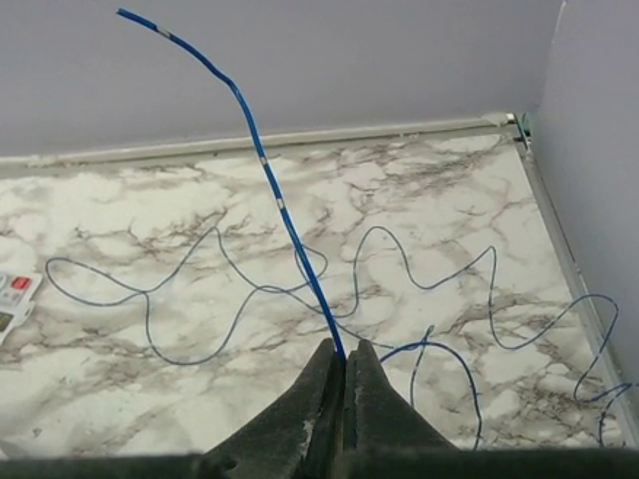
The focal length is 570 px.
How far does the surface at (629, 81) lie from the point of view of this shot? (in centimetres)
Answer: About 45.3 centimetres
For this image, determine the depth of the surface at (218, 168). (in centimetres)
Answer: About 63.0 centimetres
Give me the depth of the surface at (219, 177). (in centimetres)
Answer: About 62.2 centimetres
Where along the depth axis is the surface at (330, 422), counting from the camera? (in centimetres)
Answer: About 8.8 centimetres
I'd like the distance from the camera to the surface at (479, 155). (in centimetres)
Answer: About 61.5 centimetres
What's the range from the camera to the surface at (22, 247)? (in centimetres)
Answer: About 58.2 centimetres
Q: distance between the surface at (219, 177) and the surface at (218, 168)? (in centimetres)
Answer: About 1.3 centimetres
